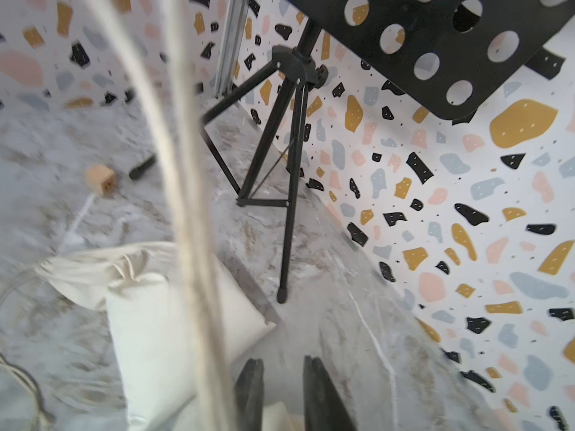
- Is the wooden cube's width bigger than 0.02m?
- Yes
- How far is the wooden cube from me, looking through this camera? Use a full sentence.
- The image puts the wooden cube at a depth of 0.391m.
